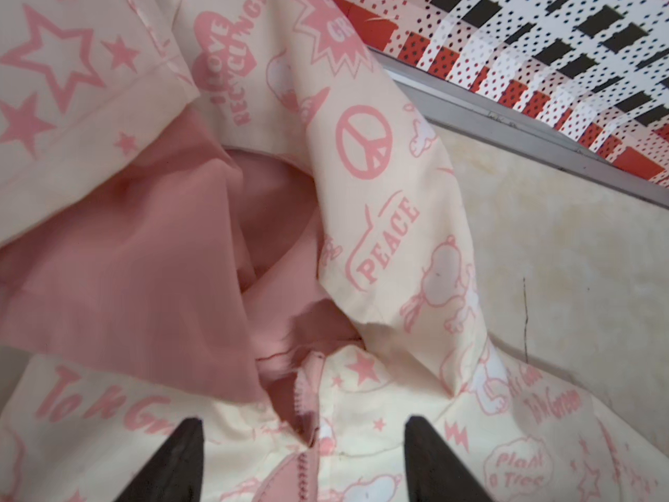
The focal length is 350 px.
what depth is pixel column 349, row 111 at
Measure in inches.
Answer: The camera is 6.1 in from pixel column 349, row 111.
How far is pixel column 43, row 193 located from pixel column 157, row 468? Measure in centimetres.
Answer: That's roughly 7.7 cm.
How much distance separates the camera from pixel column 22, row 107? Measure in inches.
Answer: About 3.5 in.
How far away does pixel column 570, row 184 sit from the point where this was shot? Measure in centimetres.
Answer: 33.4 cm, roughly.
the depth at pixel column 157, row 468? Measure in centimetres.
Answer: It's about 7.3 cm away.
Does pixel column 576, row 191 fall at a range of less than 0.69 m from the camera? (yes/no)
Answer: Yes
